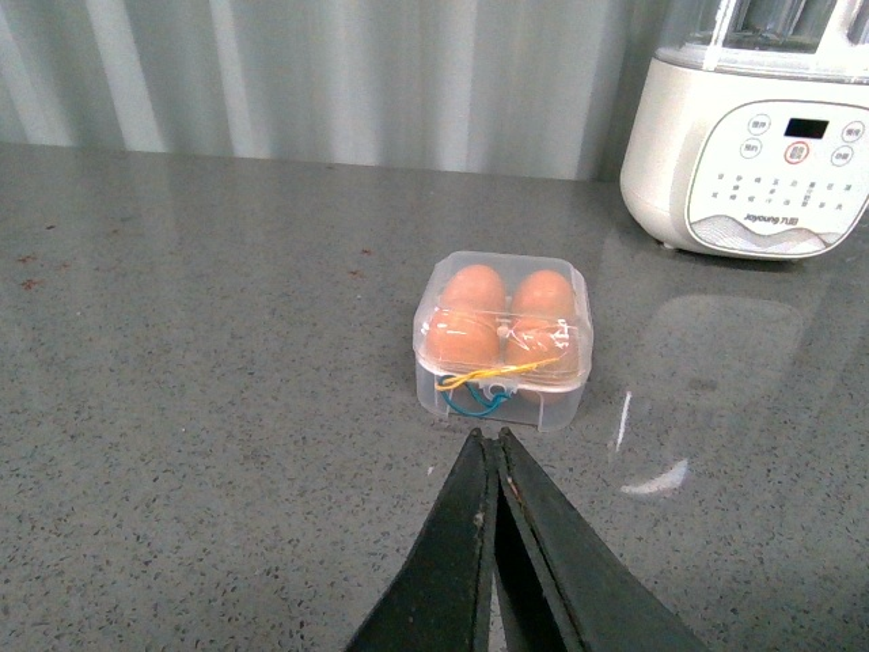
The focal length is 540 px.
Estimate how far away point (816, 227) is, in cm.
46.5
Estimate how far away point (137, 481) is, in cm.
26.0
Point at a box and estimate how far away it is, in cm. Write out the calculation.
Location: (503, 322)
Edge pixels: (414, 333), (591, 348)
Apparent size = √((591 - 414)² + (348 - 333)²) = 178 px
Real size ≈ 9.5 cm
Distance = focal length × real size / apparent size = 540 × 9.5 / 178 = 28.8 cm
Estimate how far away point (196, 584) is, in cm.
21.7
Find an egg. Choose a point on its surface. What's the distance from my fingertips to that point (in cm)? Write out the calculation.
Where the fingertips would meet: pixel (480, 448), depth ≈ 10.2 cm
Egg: pixel (545, 295), depth ≈ 32.2 cm
Ahead = object depth - fingertip depth = 32.2 - 10.2 = 22.0 cm
Right of the fingertips ≈ 5.7 cm
Down from the fingertips ≈ -4.4 cm
Total distance = √(ahead² + right² + down²) = √(22.0² + 5.7² + (-4.4)²) = 23.1 cm
